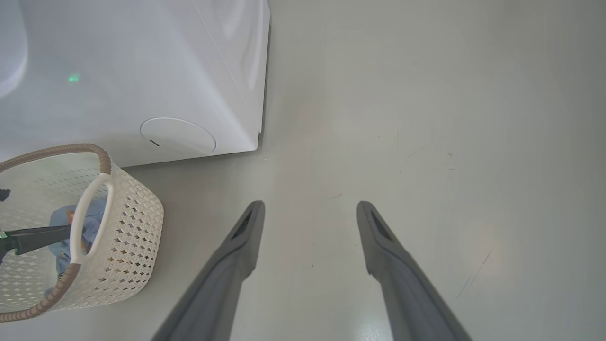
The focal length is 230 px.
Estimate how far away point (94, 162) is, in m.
0.337
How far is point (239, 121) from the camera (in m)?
0.339
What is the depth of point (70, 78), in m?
0.247
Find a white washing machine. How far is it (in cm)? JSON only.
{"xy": [133, 75], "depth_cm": 25.1}
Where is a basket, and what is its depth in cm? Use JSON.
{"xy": [57, 176], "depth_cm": 37.2}
